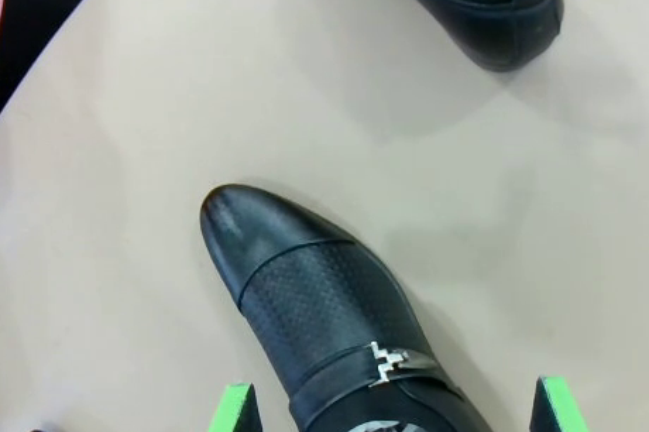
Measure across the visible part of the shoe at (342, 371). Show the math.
True size ≈ 9.0 cm
Edges: (290, 405), (417, 324)
Apparent size = sqrt((417 - 290)^2 + (405 - 324)^2) = 151 px
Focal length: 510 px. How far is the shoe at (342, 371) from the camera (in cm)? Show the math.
Distance = focal length * true size / apparent size = 510 * 9.0 / 151 = 30.4 cm
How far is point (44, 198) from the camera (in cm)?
37.4
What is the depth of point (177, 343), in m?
0.363
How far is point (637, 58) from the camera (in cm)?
29.4
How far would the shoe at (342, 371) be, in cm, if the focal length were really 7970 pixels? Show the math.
Distance = focal length * true size / apparent size = 7970 * 9.0 / 151 = 475.0 cm
